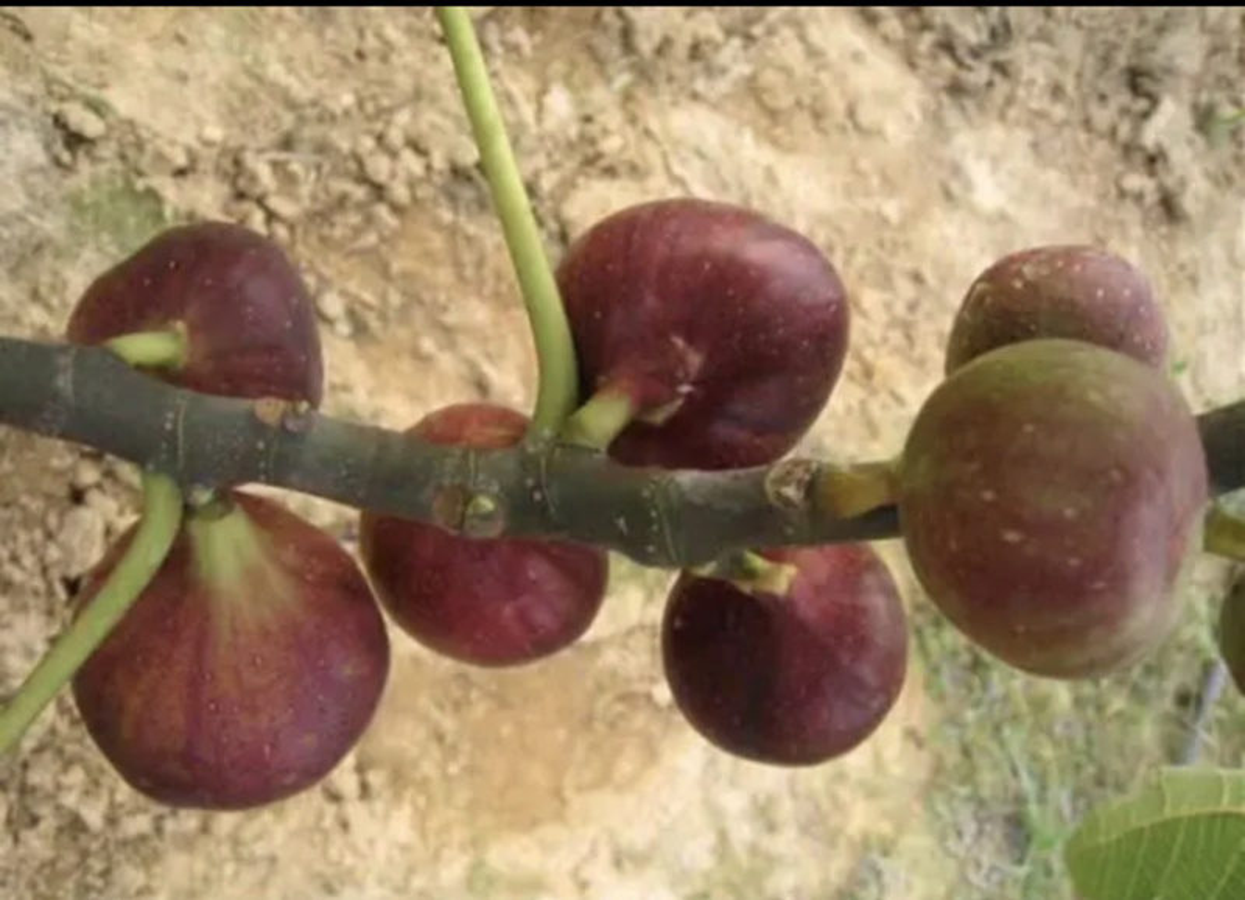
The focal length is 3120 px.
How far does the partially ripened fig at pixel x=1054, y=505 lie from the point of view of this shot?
Approximately 41.4 centimetres
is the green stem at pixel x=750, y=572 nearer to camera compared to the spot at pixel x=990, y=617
No
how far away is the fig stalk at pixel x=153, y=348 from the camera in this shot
Approximately 53.1 centimetres
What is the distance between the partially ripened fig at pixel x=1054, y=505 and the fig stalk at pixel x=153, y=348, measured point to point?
Approximately 18.2 centimetres
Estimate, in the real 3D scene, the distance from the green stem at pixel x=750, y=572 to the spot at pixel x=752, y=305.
Approximately 4.5 centimetres
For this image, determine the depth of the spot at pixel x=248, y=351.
Approximately 54.8 centimetres
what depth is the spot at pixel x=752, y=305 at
Approximately 53.3 centimetres
